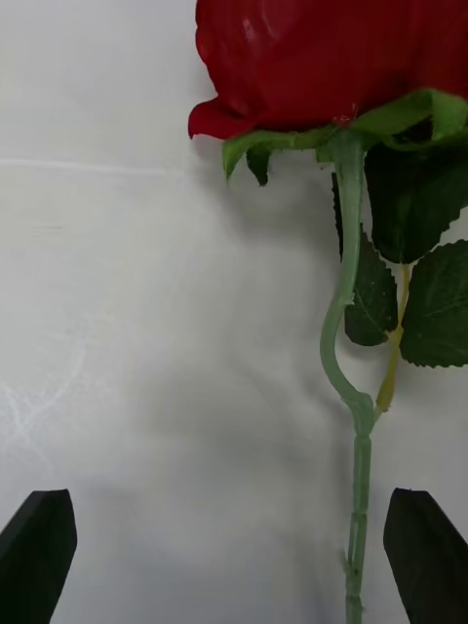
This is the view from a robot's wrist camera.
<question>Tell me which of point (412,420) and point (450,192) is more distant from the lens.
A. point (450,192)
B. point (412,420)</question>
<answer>B.</answer>
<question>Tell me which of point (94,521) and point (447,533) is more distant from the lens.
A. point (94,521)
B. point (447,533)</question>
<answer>A.</answer>
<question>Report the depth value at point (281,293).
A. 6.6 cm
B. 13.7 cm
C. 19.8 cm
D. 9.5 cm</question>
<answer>B.</answer>
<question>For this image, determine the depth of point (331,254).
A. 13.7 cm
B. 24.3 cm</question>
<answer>A.</answer>
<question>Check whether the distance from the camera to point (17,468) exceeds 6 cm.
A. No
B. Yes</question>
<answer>B.</answer>
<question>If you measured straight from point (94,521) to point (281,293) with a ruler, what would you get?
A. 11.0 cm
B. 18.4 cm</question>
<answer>A.</answer>
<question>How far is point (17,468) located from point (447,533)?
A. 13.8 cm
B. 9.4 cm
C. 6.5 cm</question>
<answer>A.</answer>
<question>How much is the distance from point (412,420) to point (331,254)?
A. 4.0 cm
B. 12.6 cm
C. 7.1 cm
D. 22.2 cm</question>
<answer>C.</answer>
